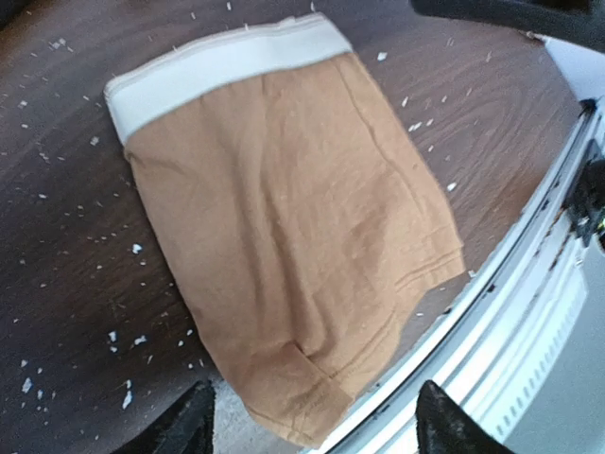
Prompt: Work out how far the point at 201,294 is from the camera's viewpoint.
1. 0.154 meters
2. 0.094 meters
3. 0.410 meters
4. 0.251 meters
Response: 1.

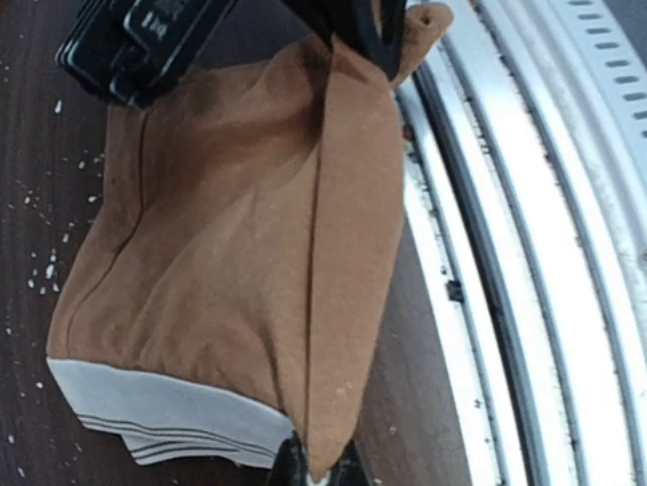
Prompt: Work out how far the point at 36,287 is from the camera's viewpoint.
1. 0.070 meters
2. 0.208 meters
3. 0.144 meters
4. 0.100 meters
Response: 2.

